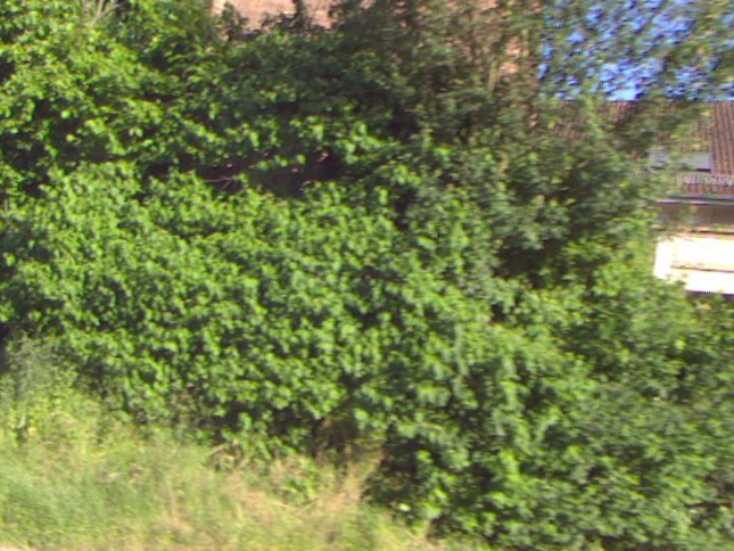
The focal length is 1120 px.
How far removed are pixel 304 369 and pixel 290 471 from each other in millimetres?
956

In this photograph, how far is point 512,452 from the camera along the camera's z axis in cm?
979

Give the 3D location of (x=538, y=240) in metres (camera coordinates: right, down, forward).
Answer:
(1.41, -0.26, 10.05)

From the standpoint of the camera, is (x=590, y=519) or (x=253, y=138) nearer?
(x=590, y=519)

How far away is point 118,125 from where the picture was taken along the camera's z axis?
12139 millimetres

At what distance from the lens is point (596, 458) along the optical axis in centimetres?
981

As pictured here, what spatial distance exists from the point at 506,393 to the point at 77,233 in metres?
4.82

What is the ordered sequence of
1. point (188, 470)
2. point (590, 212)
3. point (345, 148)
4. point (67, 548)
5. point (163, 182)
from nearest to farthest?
1. point (67, 548)
2. point (188, 470)
3. point (590, 212)
4. point (345, 148)
5. point (163, 182)

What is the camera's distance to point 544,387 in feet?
32.3

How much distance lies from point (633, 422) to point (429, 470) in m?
1.71

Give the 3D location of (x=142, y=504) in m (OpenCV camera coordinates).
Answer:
(-1.86, 1.83, 9.10)

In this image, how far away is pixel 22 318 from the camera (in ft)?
41.5

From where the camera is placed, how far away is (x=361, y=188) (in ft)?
36.3

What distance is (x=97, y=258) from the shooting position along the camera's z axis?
37.7 ft

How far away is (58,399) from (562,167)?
17.5 feet

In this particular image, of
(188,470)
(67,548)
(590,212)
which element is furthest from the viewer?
(590,212)

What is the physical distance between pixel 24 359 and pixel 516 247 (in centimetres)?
571

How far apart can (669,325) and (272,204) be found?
152 inches

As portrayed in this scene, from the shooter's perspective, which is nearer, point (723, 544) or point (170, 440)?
point (170, 440)

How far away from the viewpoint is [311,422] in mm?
10450

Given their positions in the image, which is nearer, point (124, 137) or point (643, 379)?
point (643, 379)

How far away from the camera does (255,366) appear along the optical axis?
1032 centimetres

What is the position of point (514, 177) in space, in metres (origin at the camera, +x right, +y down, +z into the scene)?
(1.32, -0.86, 11.01)
